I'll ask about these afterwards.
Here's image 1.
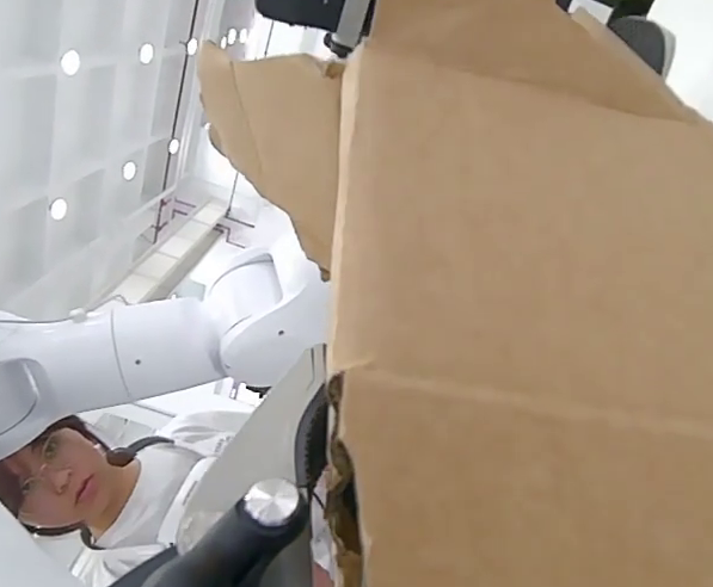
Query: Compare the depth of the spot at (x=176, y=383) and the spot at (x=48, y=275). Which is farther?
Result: The spot at (x=48, y=275)
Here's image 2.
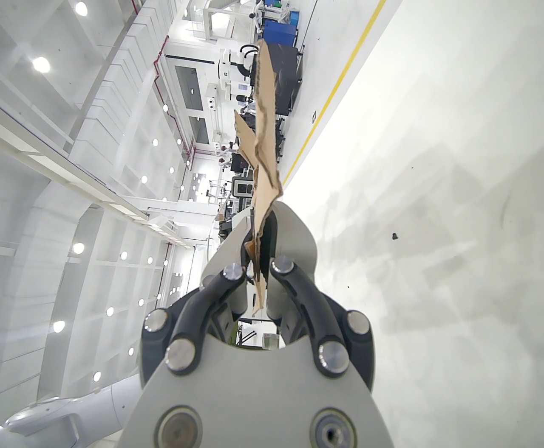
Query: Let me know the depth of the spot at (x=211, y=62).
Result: Around 17.5 feet
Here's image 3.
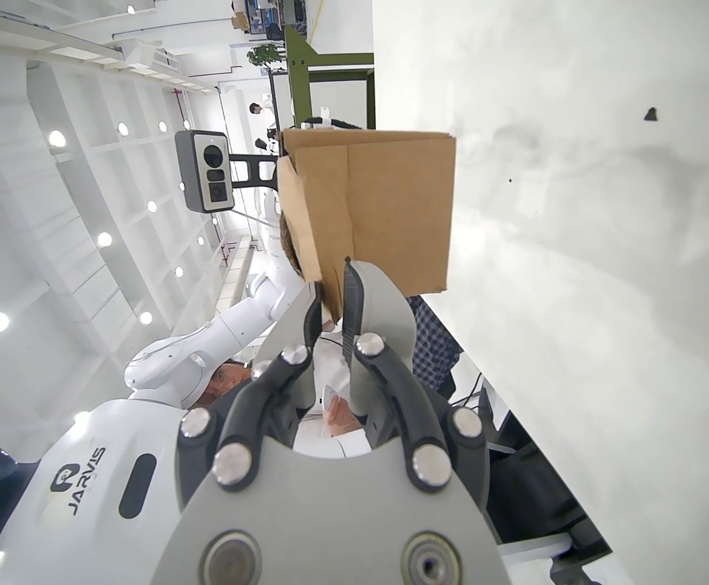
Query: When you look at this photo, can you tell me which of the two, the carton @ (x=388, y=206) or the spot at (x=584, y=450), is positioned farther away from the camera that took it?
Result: The spot at (x=584, y=450)
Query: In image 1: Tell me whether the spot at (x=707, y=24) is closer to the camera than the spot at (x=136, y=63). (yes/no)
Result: Yes
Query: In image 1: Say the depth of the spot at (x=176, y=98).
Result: Around 23.3 feet
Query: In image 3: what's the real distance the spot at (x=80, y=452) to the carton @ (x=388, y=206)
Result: Around 1.4 feet
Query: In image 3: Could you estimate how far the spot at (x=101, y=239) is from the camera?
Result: Around 12.7 feet
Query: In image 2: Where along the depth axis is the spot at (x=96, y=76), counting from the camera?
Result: Around 12.8 feet
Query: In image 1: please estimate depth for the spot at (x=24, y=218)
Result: Around 17.2 feet
